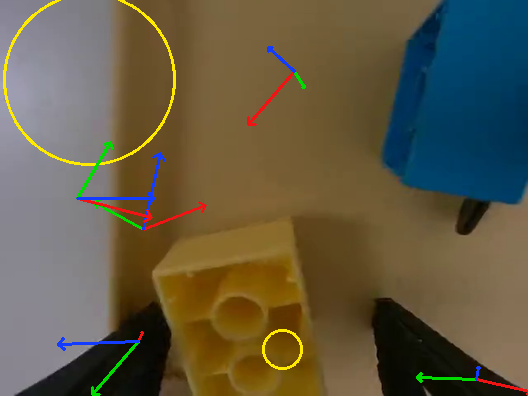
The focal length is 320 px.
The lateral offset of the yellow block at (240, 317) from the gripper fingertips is 0.8 cm left.
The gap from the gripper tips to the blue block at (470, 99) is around 7.4 cm.
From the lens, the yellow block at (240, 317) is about 7.8 cm away.
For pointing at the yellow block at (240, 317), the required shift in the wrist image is up.
